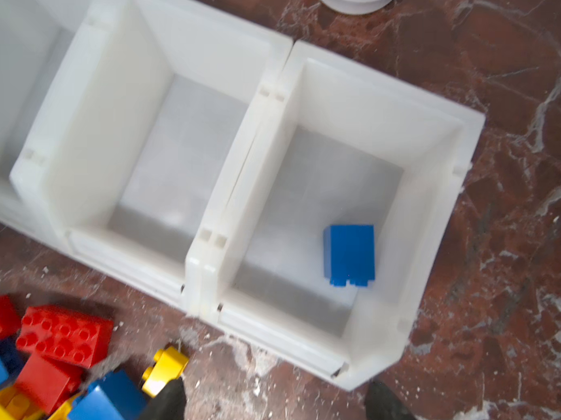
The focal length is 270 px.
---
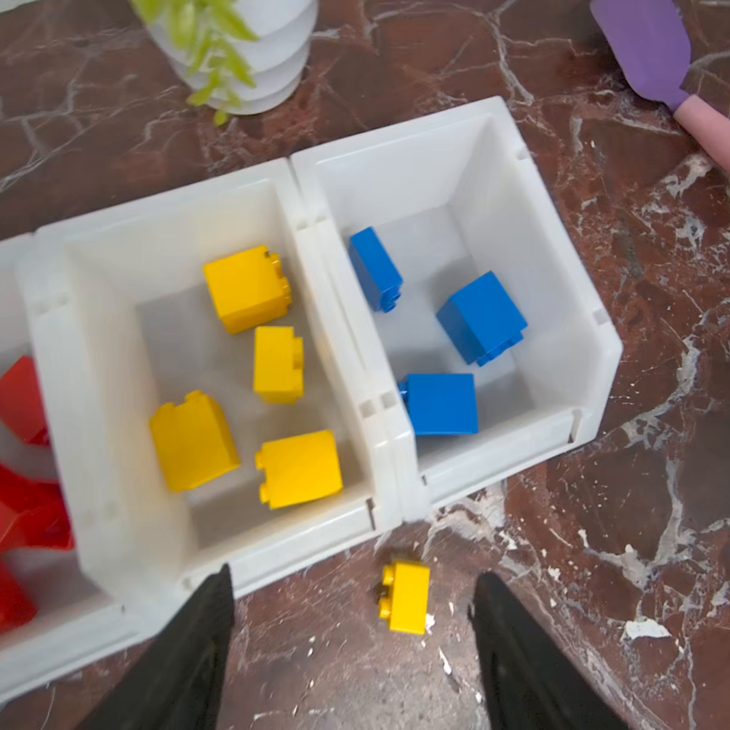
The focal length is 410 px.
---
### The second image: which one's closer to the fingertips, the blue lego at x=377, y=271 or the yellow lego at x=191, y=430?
yellow lego

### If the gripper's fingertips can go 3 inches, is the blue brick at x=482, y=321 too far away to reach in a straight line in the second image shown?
Yes.

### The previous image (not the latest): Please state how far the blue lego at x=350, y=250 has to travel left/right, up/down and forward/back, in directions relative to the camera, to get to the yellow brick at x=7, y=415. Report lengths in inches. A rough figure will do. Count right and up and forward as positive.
-10, -5, +0

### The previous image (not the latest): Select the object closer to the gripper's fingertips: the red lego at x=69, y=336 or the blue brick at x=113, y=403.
blue brick

